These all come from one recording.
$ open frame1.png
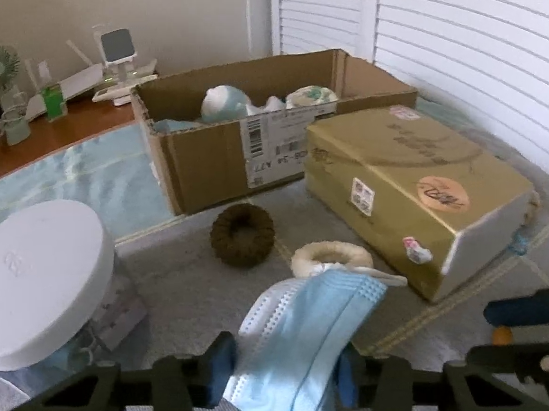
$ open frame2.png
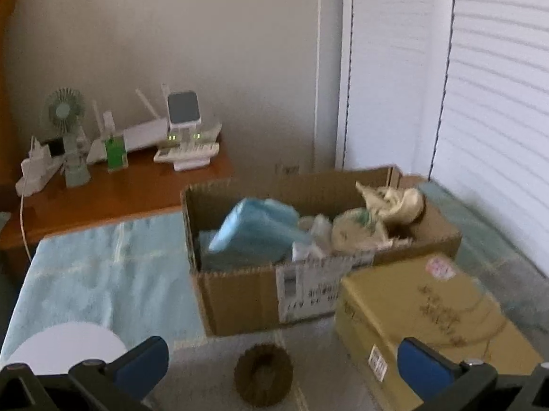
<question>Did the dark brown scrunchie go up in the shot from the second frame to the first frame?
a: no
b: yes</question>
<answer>b</answer>
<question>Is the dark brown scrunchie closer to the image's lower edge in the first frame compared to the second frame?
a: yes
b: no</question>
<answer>b</answer>
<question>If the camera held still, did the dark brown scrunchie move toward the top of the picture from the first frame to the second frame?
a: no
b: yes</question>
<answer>a</answer>
